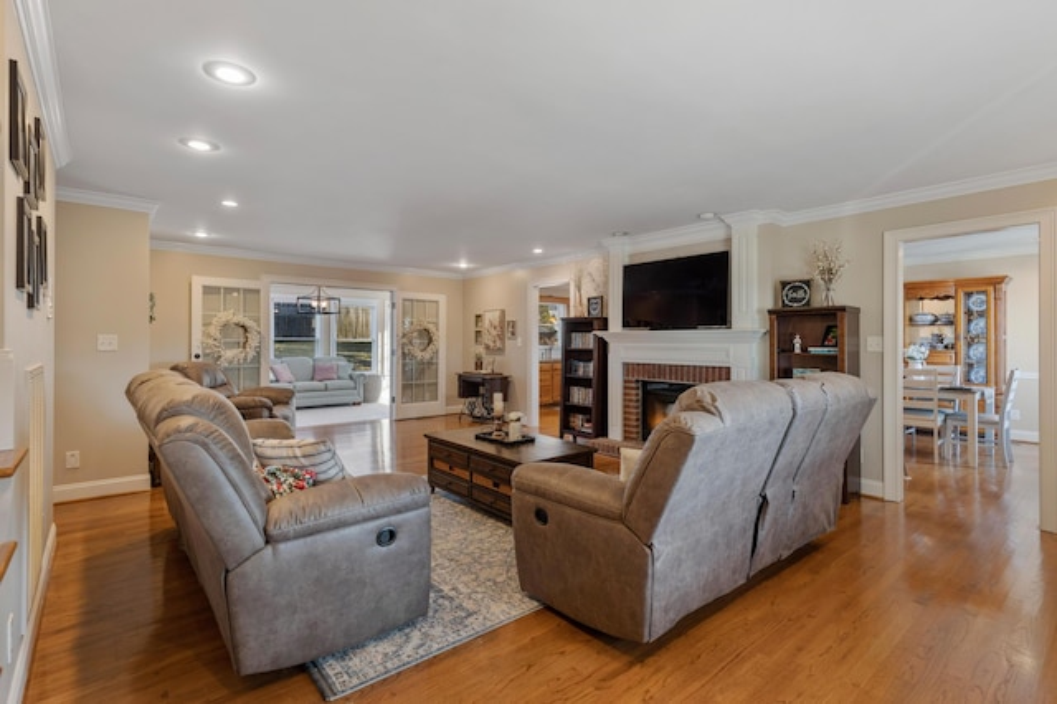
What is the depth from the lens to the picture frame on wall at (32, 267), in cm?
217.4
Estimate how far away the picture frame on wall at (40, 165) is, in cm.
248.8
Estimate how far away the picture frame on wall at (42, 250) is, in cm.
252.5
